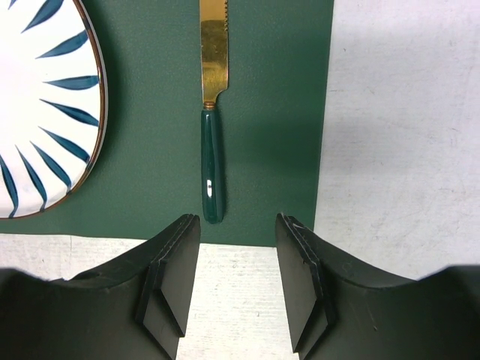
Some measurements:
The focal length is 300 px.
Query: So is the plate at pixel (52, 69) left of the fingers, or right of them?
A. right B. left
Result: B
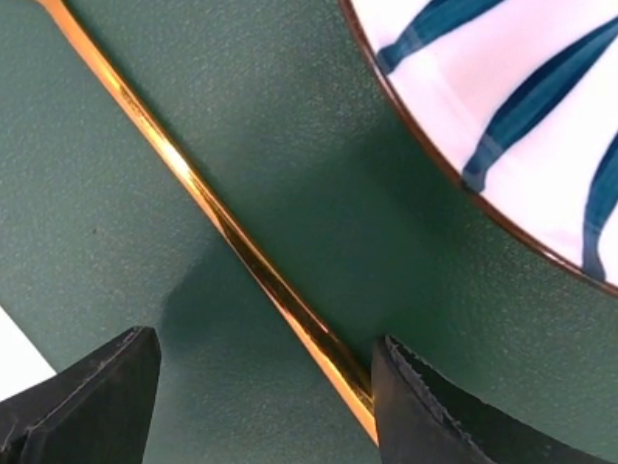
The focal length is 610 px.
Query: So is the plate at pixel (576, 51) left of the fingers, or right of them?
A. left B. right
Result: B
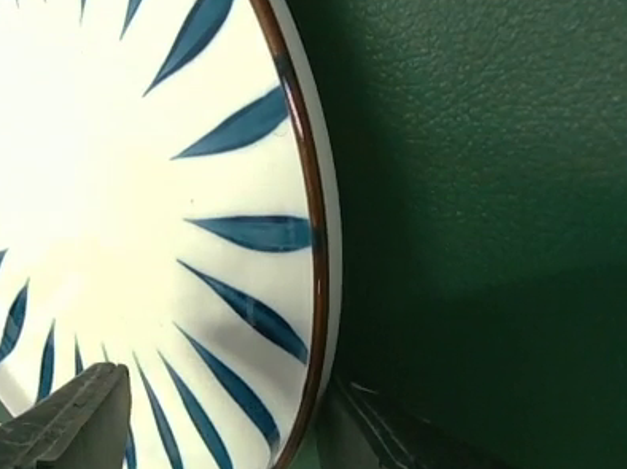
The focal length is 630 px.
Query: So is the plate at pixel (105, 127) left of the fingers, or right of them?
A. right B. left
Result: B
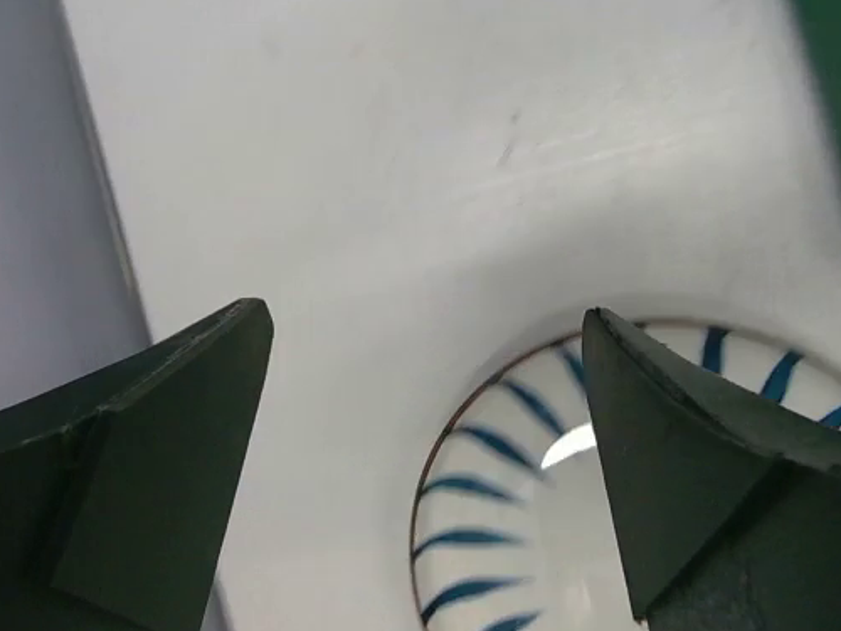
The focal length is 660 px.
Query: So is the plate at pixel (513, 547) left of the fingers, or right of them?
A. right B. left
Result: A
